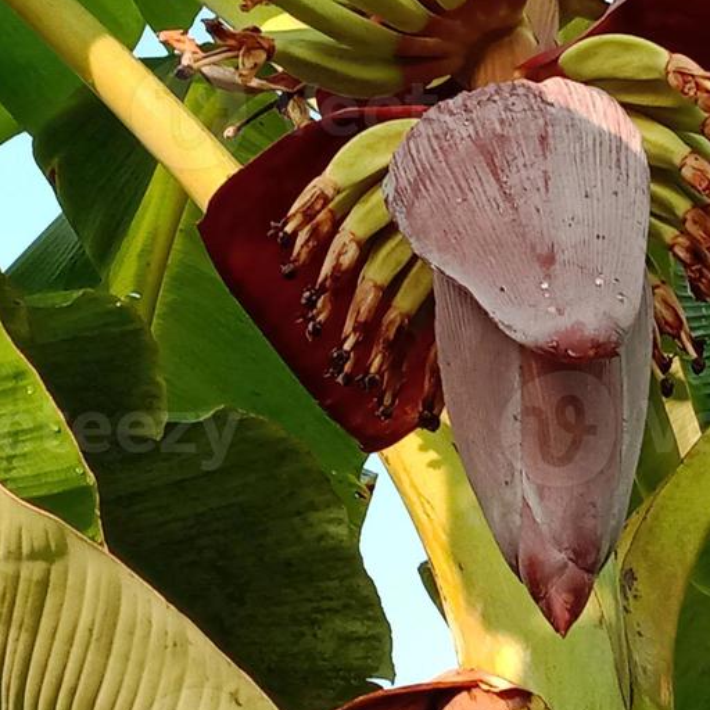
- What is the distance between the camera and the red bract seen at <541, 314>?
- Depth: 113.8 cm.
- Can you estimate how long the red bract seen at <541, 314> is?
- Maybe 21.4 cm.
